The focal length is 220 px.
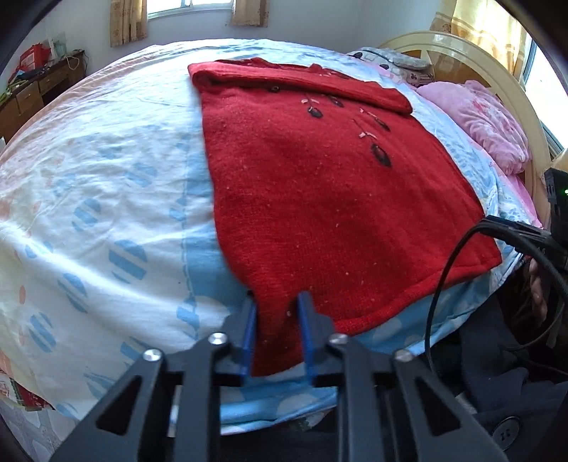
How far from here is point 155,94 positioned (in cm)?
23.1

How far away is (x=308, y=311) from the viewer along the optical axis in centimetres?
10.0

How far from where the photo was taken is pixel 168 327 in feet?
0.33

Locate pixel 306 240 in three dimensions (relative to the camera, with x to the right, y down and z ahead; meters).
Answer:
(0.019, -0.001, 0.136)

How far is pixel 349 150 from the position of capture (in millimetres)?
185

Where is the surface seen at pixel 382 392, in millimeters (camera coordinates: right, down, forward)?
(38, 54, 59)

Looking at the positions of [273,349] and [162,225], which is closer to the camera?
[273,349]

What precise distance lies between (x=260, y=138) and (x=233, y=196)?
0.07 meters

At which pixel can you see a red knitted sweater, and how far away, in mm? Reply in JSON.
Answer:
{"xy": [319, 198], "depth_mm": 152}

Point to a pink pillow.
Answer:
[489, 124]

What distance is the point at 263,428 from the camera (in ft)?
0.31

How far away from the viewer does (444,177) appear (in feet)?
0.71

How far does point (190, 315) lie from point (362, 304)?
105 mm

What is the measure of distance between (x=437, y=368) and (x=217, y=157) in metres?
0.25

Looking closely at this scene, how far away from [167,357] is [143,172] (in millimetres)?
142

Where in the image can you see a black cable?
(440, 284)

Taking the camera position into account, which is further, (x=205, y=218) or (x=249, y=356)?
(x=205, y=218)

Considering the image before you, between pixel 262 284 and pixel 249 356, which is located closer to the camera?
pixel 249 356

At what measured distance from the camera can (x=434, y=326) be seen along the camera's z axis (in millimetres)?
141

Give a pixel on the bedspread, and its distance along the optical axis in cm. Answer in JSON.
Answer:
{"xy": [99, 213], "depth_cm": 12.1}

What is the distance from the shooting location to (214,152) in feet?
0.52
